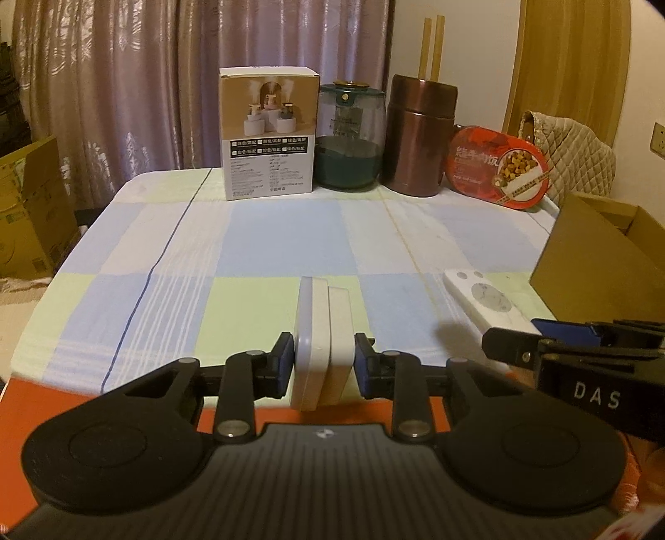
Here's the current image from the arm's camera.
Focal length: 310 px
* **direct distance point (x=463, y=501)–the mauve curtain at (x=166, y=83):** 1444 millimetres
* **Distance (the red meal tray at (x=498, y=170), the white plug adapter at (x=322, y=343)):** 511 millimetres
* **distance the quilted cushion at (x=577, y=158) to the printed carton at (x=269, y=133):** 717 millimetres
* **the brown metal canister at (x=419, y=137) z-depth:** 442 millimetres
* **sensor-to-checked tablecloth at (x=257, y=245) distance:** 351 millimetres
